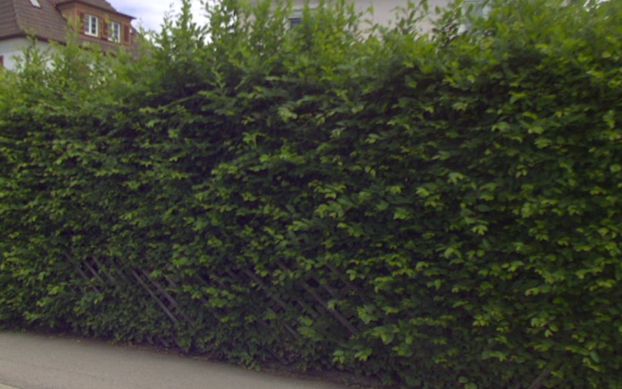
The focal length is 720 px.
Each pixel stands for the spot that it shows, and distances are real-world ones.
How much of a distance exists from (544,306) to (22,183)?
208 inches

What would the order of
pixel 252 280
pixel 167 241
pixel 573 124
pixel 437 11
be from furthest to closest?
1. pixel 167 241
2. pixel 252 280
3. pixel 437 11
4. pixel 573 124

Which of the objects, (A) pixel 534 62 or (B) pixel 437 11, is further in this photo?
(B) pixel 437 11

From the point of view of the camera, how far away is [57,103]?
7679 mm

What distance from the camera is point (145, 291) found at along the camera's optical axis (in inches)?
271

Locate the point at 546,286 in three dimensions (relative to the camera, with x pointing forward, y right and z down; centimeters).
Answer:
(515, 150, 58)

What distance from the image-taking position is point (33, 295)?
7.60m

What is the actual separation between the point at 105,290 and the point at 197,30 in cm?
271

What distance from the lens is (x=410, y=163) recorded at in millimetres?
5555

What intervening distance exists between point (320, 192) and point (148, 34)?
2279 mm

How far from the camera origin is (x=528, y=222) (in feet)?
17.5

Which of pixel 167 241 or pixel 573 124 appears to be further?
pixel 167 241

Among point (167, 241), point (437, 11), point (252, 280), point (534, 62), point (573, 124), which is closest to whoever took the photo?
point (573, 124)

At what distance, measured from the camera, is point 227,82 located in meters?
6.41

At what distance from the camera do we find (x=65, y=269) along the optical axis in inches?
290

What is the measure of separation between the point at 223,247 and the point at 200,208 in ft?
1.57

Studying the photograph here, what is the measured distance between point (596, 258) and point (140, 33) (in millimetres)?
4509

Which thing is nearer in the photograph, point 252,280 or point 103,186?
point 252,280

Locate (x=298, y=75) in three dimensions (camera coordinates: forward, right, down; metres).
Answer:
(5.97, -0.11, -0.95)

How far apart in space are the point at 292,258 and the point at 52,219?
296cm

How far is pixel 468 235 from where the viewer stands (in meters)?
5.46

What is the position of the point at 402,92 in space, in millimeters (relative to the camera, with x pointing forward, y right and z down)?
(5602, 657, -743)

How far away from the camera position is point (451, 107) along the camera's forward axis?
17.9ft
